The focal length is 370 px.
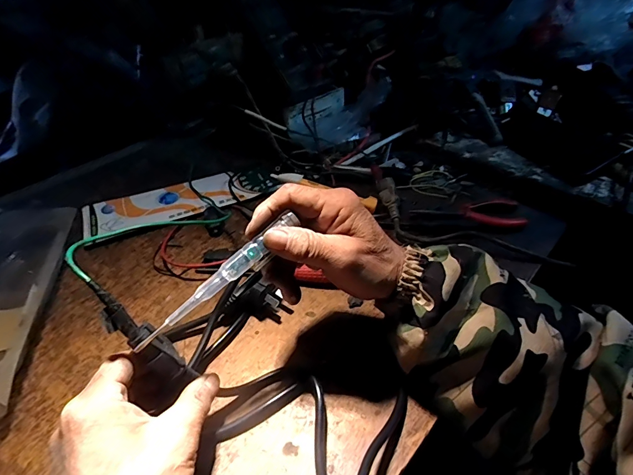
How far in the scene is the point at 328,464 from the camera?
0.285m

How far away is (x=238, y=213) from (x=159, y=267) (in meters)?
0.119

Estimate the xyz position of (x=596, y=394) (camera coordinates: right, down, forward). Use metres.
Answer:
(0.218, 0.122, 0.274)

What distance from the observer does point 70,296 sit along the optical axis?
0.417 m

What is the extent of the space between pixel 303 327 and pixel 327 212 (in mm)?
149

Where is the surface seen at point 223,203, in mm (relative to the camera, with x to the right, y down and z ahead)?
(-125, -46, 516)

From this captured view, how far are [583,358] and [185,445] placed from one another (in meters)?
0.303

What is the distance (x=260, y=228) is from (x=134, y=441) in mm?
152

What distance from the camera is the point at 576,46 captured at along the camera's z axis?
632mm

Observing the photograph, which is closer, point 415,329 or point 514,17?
point 415,329

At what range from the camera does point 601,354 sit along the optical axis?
0.916 ft

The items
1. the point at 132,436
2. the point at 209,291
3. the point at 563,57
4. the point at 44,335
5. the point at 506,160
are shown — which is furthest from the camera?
the point at 563,57

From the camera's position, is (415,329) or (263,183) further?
(263,183)

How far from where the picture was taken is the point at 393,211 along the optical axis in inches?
18.57

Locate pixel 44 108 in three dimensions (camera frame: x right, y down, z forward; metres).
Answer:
(-1.000, -0.478, 1.446)

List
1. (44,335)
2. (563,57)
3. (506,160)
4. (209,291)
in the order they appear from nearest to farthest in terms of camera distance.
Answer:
(209,291), (44,335), (506,160), (563,57)

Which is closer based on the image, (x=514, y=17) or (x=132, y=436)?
(x=132, y=436)

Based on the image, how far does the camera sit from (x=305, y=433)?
0.992ft

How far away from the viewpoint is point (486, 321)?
279 mm

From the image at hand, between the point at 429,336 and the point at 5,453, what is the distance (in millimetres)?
340

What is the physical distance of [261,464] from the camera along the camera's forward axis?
288 mm

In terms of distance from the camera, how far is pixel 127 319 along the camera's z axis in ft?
0.869
